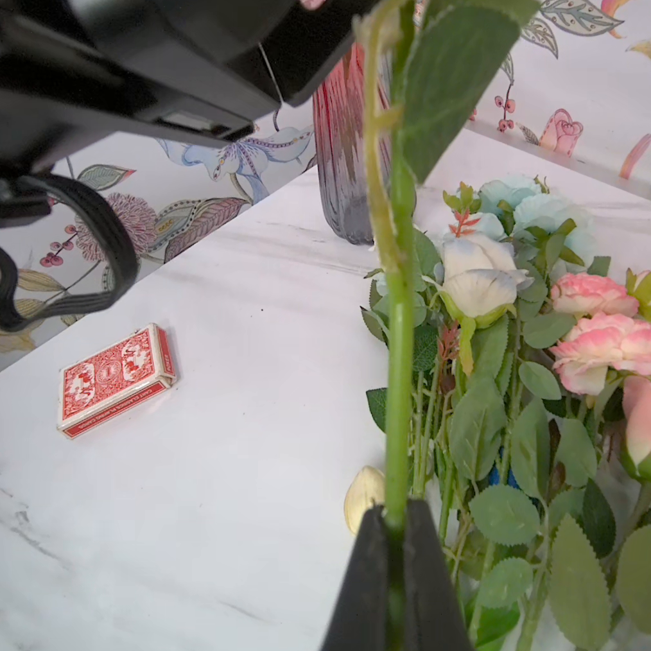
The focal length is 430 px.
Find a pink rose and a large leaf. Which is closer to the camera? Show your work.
Pink rose: at (617, 343), depth ≈ 26.8 cm
Large leaf: at (579, 596), depth ≈ 22.6 cm
Compare the depths: 22.6 < 26.8
Closer: large leaf
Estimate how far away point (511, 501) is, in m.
0.241
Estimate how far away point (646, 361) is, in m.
0.262
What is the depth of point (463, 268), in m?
0.295
